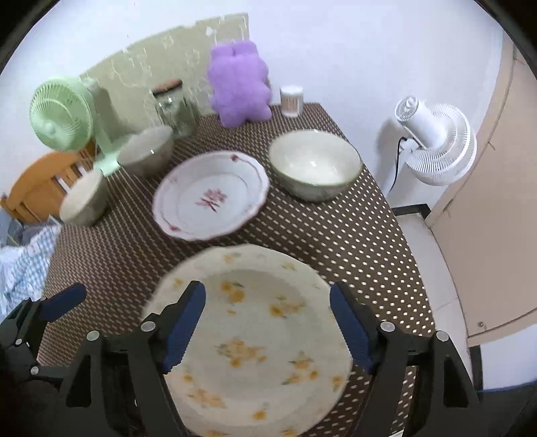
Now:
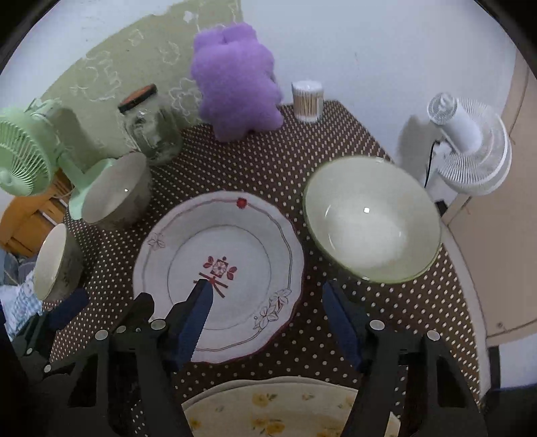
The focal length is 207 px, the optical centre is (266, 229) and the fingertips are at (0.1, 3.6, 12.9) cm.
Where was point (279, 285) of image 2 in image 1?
[251, 199]
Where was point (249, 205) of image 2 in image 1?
[239, 159]
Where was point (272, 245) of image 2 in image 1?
[250, 181]
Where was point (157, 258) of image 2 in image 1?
[172, 190]
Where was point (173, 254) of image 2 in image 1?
[183, 190]
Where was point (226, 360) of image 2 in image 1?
[210, 239]
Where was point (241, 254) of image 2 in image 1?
[230, 188]
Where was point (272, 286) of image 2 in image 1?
[247, 202]
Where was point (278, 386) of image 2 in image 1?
[242, 248]
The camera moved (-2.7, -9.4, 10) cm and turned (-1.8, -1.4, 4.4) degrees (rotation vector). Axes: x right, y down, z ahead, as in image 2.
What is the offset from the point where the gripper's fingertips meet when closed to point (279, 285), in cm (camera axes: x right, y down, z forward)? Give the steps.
In image 1: (251, 199)
Lens distortion: small
Corrected for the turn = (251, 199) rotated by (1.8, 1.4, -4.4) degrees = (253, 193)
Shift in y = 193 - 285 = -92 px
Pixels from centre = 193 - 229 = -36 px
Depth = (focal length * move down - pixels from centre * move ahead) / shift = (207 * (-9.4) - (-36) * 10) / (-92) = (-1945.8 - (-360)) / (-92) = -1585.8 / (-92) = 17.2 cm
Right of the camera = (x - centre x) * depth / focal length = (279 - 266) * 17.2 / 207 = 1.1 cm
Down from the camera = (y - centre y) * depth / focal length = (285 - 229) * 17.2 / 207 = 4.7 cm
From the fingertips = (right, down, depth) - fingertips = (1.1, 4.7, 17.2) - (0.1, 3.6, 12.9) = (1.0, 1.1, 4.3) cm
Between the fingers? no
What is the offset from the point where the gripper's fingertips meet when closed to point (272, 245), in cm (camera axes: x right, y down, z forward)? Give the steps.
In image 1: (250, 181)
Lens distortion: small
Corrected for the turn = (250, 181) rotated by (1.8, 1.4, -4.4) degrees = (251, 175)
Shift in y = 175 - 245 = -70 px
Pixels from centre = 175 - 229 = -54 px
Depth = (focal length * move down - pixels from centre * move ahead) / shift = (207 * (-9.4) - (-54) * 10) / (-70) = (-1945.8 - (-540)) / (-70) = -1405.8 / (-70) = 20.1 cm
Right of the camera = (x - centre x) * depth / focal length = (272 - 266) * 20.1 / 207 = 0.6 cm
Down from the camera = (y - centre y) * depth / focal length = (245 - 229) * 20.1 / 207 = 1.6 cm
From the fingertips = (right, down, depth) - fingertips = (0.6, 1.6, 20.1) - (0.1, 3.6, 12.9) = (0.5, -2.0, 7.2) cm
Between the fingers? no
